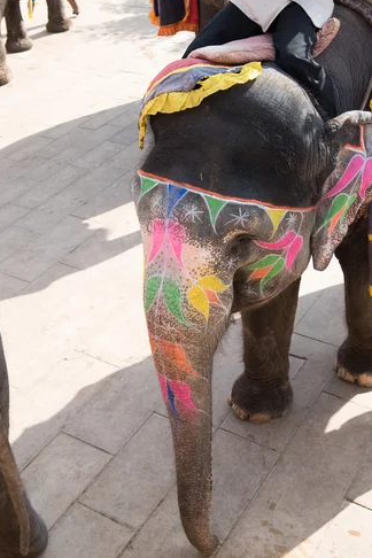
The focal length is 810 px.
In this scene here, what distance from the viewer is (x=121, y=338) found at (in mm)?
3910

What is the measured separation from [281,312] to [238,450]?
1.90ft

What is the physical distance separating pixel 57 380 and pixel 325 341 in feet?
4.11

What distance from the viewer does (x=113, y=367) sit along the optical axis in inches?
147

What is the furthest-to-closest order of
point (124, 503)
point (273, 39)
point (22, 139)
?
point (22, 139) → point (124, 503) → point (273, 39)

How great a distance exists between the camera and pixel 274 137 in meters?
2.19

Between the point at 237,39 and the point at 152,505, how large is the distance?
67.0 inches

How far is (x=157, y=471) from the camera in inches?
125

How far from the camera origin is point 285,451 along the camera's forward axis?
3.23 metres

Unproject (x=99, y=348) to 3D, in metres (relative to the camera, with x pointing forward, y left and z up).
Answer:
(3.86, 0.41, -0.33)

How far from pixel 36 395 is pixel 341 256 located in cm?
148

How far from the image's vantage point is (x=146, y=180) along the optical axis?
2.20 meters

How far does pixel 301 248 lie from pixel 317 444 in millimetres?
1174

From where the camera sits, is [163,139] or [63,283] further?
[63,283]

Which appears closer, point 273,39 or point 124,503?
point 273,39

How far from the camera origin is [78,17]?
8572mm

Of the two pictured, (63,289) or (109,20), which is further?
(109,20)

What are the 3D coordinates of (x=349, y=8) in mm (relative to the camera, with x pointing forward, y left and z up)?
(2744, -558, 921)

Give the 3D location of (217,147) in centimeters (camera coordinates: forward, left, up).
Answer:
(215, -8, 35)

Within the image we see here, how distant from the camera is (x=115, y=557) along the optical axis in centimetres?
286

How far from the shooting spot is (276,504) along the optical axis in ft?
9.87

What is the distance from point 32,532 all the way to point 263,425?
3.45ft

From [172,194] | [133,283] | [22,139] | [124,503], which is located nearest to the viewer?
[172,194]
